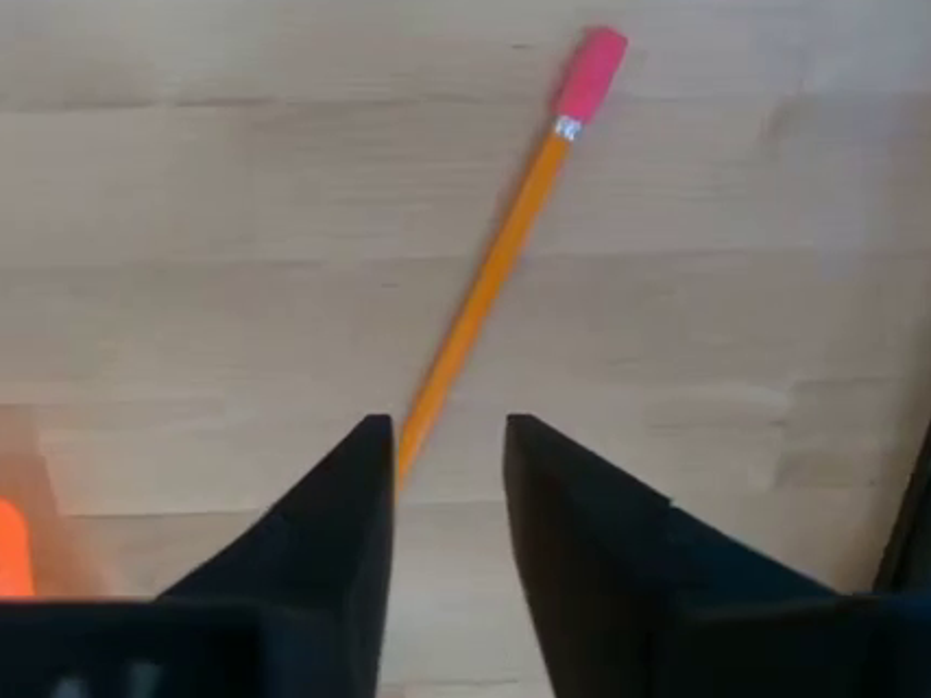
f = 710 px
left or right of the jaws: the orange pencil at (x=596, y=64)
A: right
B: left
A: right
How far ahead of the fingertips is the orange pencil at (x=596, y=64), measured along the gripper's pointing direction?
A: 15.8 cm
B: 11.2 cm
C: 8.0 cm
B: 11.2 cm
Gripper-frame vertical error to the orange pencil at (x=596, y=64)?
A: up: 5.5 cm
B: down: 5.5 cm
A: up: 5.5 cm
